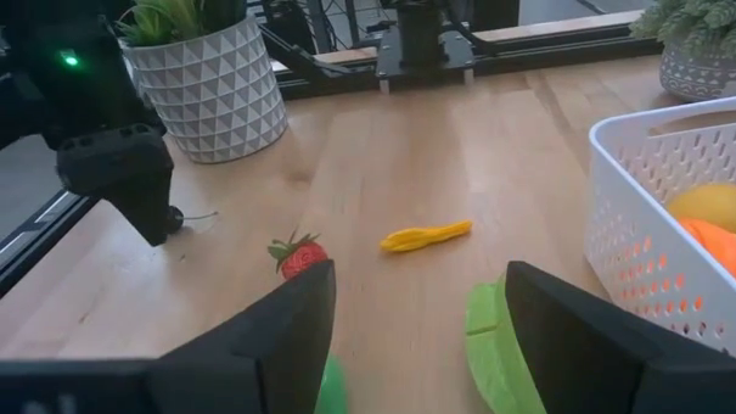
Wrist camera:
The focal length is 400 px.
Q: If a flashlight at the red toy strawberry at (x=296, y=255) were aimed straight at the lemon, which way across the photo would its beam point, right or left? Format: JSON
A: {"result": "right"}
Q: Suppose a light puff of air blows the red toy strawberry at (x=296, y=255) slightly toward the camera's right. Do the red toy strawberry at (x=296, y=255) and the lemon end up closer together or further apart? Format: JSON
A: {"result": "closer together"}
